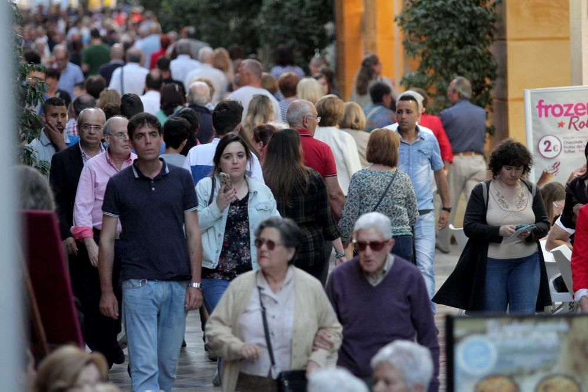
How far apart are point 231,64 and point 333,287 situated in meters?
29.0

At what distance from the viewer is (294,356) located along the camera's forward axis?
11734 millimetres

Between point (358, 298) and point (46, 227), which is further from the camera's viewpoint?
point (358, 298)

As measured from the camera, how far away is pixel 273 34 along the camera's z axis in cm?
5034

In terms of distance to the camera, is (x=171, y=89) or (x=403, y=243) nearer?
(x=403, y=243)

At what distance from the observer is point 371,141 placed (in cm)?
1767

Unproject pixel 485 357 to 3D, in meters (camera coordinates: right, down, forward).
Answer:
(0.85, 0.72, 10.53)

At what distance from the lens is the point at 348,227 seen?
17203 mm

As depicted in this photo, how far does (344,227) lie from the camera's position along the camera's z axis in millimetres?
17234

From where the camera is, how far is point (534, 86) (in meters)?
30.3

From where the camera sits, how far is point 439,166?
66.3 ft

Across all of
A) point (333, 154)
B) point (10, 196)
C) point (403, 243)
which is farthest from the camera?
point (333, 154)

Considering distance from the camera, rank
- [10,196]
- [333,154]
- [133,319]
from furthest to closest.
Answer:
[333,154] > [133,319] > [10,196]

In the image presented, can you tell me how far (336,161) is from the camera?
832 inches

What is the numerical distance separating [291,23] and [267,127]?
29843mm

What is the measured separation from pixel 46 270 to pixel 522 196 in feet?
22.4

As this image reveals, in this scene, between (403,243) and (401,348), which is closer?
(401,348)

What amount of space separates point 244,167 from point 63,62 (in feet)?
74.3

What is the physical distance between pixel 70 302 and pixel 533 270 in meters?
6.78

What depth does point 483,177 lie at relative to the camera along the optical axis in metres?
27.8

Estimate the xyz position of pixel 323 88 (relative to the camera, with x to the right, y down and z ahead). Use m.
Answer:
(0.39, -1.43, 31.52)

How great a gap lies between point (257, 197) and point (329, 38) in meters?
37.5

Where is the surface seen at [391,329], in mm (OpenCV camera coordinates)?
(495, 677, 11984)
